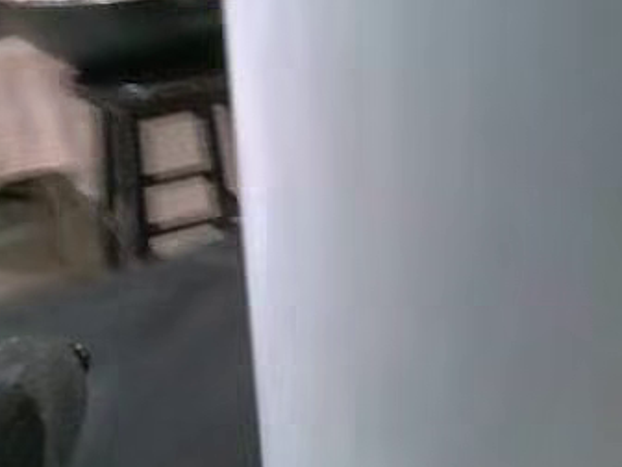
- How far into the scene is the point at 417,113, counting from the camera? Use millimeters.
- about 43 mm
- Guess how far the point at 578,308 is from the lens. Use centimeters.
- about 4.3 cm
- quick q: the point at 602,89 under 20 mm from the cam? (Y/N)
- N
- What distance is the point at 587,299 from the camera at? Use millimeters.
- about 43 mm
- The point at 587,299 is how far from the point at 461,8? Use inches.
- about 0.7 in
